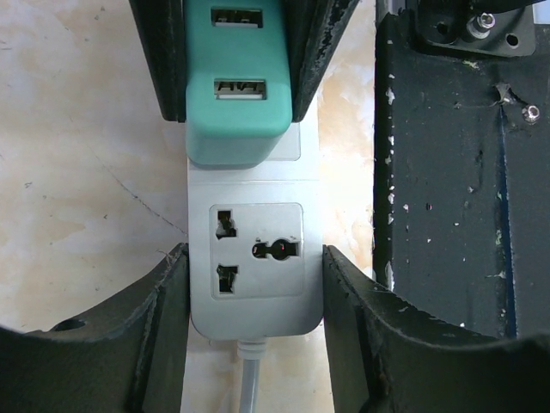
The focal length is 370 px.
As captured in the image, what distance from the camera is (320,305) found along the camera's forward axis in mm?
134

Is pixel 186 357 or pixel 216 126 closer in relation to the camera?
pixel 216 126

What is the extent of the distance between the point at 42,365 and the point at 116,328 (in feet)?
0.079

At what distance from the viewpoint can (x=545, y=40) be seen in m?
0.215

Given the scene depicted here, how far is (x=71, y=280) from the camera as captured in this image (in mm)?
150

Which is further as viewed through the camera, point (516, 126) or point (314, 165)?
point (516, 126)

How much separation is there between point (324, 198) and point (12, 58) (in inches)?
6.16

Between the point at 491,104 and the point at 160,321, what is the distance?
0.199 m

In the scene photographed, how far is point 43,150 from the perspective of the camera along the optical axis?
0.514 feet

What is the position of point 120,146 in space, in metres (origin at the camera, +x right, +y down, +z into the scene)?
(-0.069, -0.027, 0.164)

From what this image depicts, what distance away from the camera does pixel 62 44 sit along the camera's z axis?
167 mm

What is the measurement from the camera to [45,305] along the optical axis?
146mm

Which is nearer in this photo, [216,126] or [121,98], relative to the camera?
[216,126]

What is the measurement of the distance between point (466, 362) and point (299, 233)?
88mm

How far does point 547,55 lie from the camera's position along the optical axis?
0.213 m

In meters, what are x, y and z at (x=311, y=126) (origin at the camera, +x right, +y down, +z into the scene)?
(0.013, -0.030, 0.138)

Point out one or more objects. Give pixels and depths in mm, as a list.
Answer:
- plug (236, 86): 88 mm
- socket (253, 184): 132 mm

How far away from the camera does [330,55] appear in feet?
0.284
